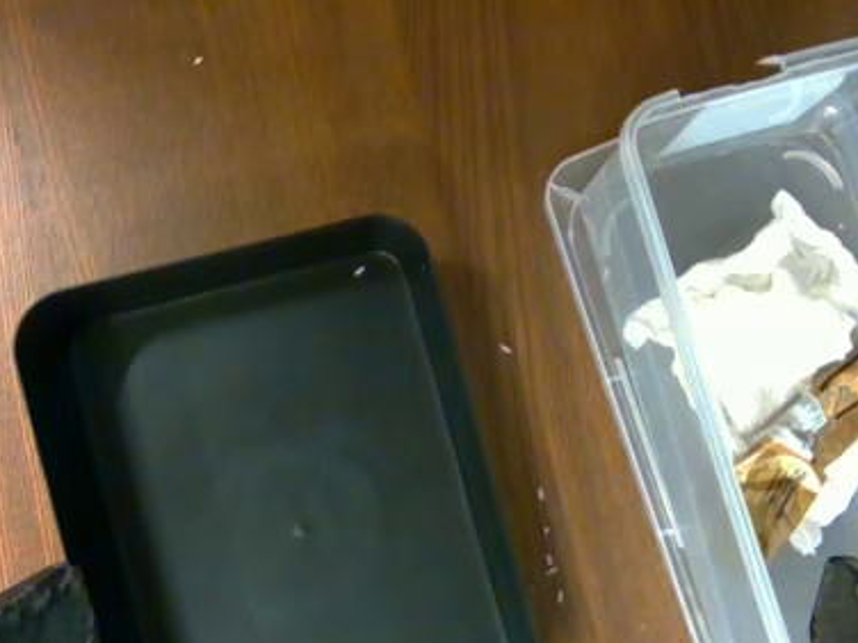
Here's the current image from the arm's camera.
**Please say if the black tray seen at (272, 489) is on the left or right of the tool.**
left

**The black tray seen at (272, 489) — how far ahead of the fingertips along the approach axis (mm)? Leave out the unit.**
224

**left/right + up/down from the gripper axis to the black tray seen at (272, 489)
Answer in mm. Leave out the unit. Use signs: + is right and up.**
(-93, -154)

